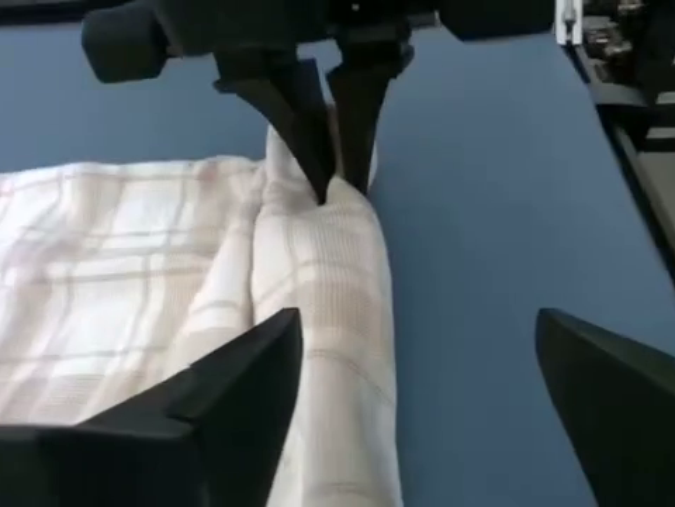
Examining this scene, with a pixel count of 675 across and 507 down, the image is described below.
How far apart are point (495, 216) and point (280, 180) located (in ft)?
0.37

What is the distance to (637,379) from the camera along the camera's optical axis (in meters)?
0.07

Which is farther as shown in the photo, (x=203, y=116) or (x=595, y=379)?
(x=203, y=116)

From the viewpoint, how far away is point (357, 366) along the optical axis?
17.1cm

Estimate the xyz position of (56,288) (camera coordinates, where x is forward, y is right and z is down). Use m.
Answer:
(0.231, -0.135, 0.017)

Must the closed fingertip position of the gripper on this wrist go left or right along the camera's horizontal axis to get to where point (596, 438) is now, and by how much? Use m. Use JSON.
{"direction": "right", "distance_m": 0.028}

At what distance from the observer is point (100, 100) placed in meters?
0.37

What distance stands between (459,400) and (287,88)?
0.500ft

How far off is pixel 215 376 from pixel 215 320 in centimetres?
13.4

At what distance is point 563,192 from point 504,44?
0.17 metres

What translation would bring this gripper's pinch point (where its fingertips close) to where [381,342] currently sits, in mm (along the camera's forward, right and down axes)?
(73, -2, 16)

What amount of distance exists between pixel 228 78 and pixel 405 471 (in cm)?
17.5

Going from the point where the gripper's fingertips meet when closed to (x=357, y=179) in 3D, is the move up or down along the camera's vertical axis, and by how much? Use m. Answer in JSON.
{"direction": "up", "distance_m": 0.057}

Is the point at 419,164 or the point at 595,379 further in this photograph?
the point at 419,164

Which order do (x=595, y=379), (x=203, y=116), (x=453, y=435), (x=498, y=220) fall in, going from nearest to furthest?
(x=595, y=379), (x=453, y=435), (x=498, y=220), (x=203, y=116)

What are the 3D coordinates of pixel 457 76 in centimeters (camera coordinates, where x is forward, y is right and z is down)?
(32.5, 8.8, -12.8)

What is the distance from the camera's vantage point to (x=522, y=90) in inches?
11.86

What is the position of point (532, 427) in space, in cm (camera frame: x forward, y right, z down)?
(15.7, 7.0, 6.3)

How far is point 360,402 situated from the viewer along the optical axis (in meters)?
0.16

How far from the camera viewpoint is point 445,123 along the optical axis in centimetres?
28.8

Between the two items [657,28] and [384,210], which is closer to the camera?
[384,210]

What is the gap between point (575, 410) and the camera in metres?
0.09

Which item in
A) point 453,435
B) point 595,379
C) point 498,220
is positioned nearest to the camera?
point 595,379

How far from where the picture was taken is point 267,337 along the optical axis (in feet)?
0.29

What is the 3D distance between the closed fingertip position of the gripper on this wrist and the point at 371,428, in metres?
0.07

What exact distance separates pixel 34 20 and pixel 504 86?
18.89 inches

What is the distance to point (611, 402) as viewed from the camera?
74mm
